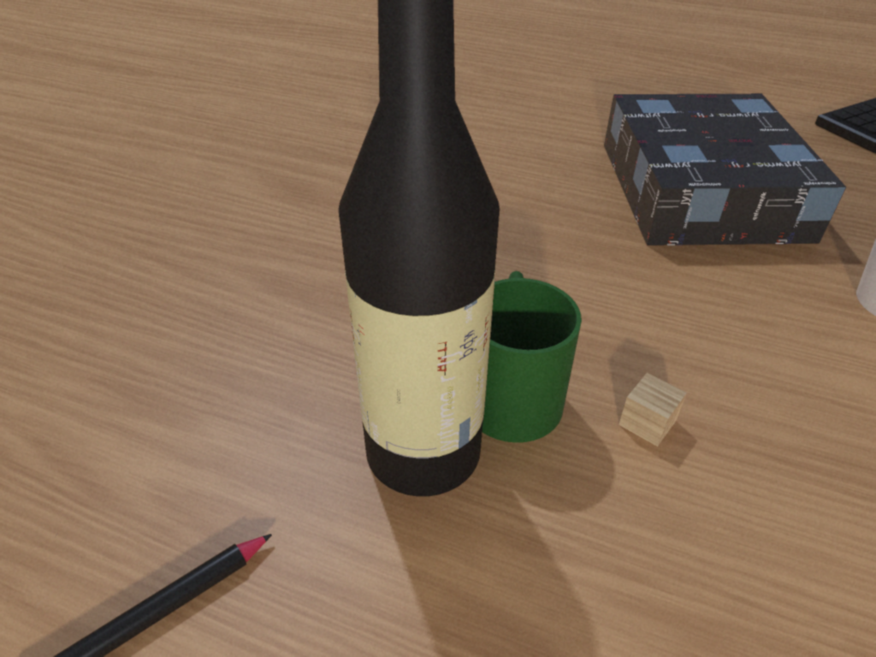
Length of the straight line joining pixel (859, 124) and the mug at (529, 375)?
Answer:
Approximately 0.607 m.
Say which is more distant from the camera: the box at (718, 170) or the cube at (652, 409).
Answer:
The box.
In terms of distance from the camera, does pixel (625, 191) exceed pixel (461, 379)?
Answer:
Yes.
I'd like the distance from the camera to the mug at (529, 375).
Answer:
Approximately 0.399 m.
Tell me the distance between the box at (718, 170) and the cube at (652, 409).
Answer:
Approximately 0.273 m.
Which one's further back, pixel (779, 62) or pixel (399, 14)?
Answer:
Pixel (779, 62).
